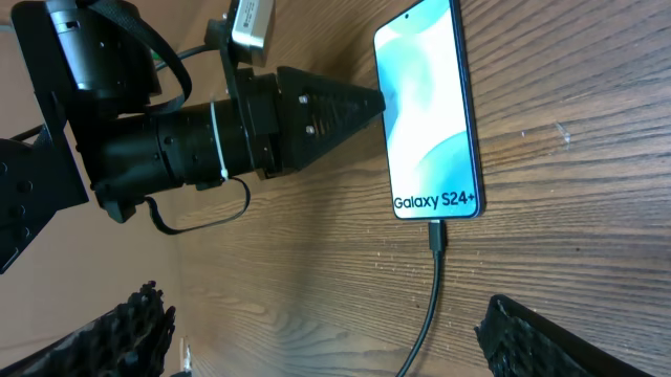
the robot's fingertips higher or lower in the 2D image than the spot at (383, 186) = Lower.
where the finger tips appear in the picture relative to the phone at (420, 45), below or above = Below.
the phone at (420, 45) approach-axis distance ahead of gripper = 0.196 m.
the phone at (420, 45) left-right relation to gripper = Right.
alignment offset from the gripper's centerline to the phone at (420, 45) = 0.063 m right, 0.062 m up.
